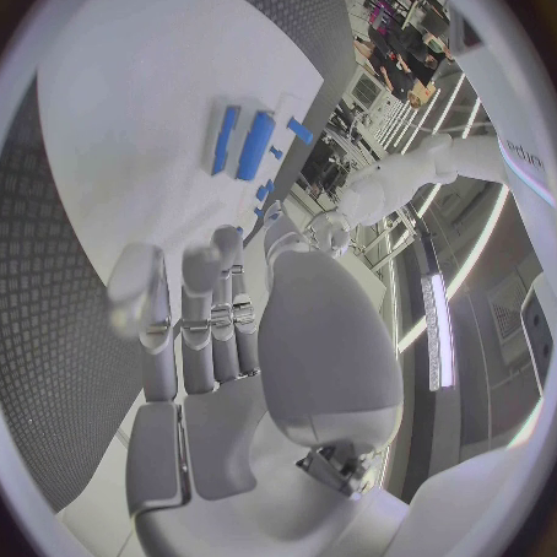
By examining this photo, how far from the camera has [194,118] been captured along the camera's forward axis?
0.087m

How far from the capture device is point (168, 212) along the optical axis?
12.4cm

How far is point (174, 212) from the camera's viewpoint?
0.433 feet

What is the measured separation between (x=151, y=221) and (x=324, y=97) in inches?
17.55

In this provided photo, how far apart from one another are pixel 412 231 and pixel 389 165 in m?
1.058

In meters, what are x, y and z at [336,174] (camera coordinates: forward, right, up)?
(1.762, 0.706, 0.985)

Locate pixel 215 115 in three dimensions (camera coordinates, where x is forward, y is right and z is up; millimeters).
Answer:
(100, -48, 103)

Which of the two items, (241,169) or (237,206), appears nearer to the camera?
(241,169)

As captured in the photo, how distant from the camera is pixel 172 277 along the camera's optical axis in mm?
188

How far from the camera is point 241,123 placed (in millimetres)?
118

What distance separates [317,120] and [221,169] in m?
0.420

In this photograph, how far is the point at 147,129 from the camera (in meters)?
0.061

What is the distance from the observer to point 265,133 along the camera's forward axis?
13.5cm

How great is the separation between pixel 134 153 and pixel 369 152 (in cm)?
89.9

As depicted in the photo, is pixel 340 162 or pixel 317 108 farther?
pixel 340 162

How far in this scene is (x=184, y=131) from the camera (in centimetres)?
8.8

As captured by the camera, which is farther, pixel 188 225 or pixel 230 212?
pixel 230 212

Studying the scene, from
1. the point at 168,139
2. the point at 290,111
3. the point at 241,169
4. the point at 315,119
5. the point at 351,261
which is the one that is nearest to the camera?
the point at 168,139

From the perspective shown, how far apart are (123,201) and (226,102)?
0.317ft

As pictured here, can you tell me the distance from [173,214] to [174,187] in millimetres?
26

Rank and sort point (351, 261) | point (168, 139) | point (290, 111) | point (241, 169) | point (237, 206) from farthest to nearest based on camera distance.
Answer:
point (351, 261)
point (237, 206)
point (290, 111)
point (241, 169)
point (168, 139)

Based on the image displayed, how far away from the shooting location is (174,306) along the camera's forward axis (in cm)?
24.4

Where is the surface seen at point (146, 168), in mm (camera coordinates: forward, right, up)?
(77, -86, 58)
